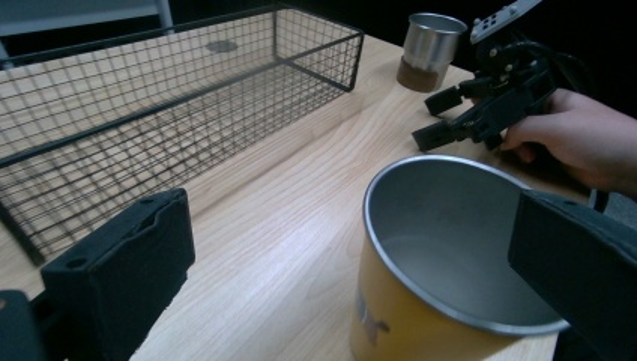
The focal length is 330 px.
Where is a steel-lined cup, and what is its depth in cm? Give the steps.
Location: (434, 32)
Endpoints: (403, 47), (453, 58)
Span in pixels = sqrt((453 - 403)**2 + (58 - 47)**2) = 51 px
Actual span ~ 6.7 cm
Distance = focal length * actual span / span in pixels = 330 * 6.7 / 51 = 43.4 cm
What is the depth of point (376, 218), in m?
0.16
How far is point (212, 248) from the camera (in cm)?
23.8
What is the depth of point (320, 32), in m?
0.60
